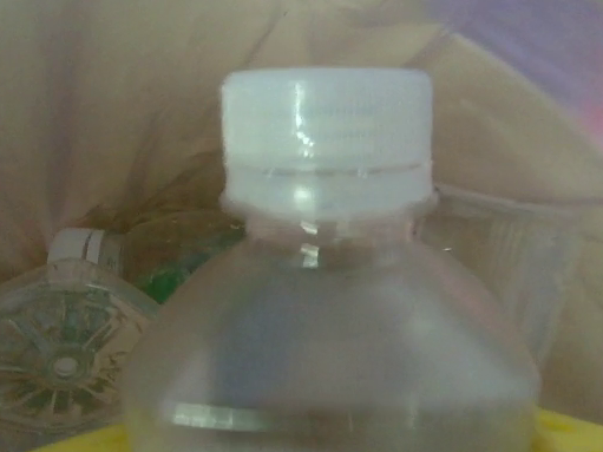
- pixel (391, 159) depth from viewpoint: 7.5 cm
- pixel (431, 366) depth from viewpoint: 6.4 cm
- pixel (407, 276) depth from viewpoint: 7.6 cm
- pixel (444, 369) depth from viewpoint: 6.4 cm
